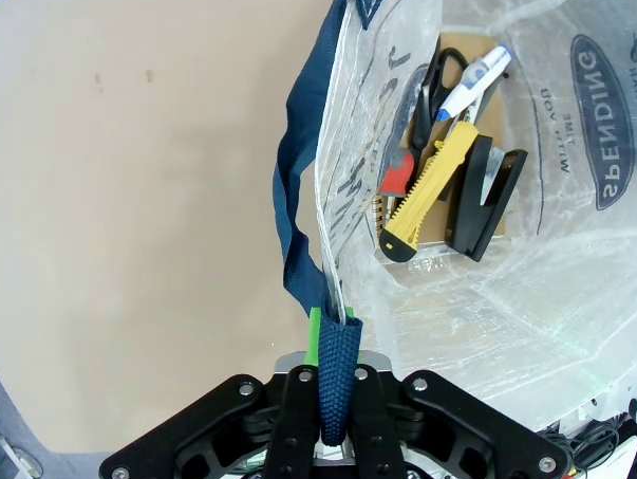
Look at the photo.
Prompt: what depth is the surface at (191,127) at
(in mm) Leave out the unit.
Response: 336

Prompt: what depth is the surface at (229,338) at
(in mm) Leave out the unit.
Response: 388

Prompt: what depth is the surface at (255,162) at
(in mm) Leave out the unit.
Response: 349

Prompt: what depth is the surface at (150,12) at
(in mm) Leave out the unit.
Response: 304

Prompt: what depth is the surface at (379,228) at
(in mm) Leave out the unit.
Response: 341

Prompt: what depth is the surface at (534,102) at
(in mm) Leave out the unit.
Response: 314

